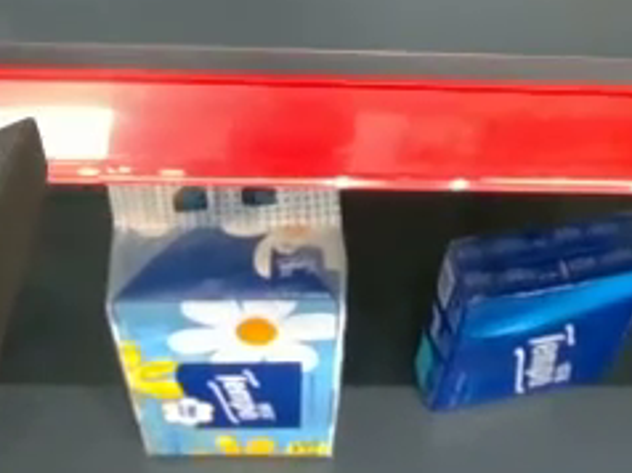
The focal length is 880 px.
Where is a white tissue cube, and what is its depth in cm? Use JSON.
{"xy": [227, 354], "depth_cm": 54.0}
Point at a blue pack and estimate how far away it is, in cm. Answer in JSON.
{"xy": [535, 312], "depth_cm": 58.8}
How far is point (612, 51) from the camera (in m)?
0.317
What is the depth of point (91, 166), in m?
0.307
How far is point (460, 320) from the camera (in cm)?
58.3
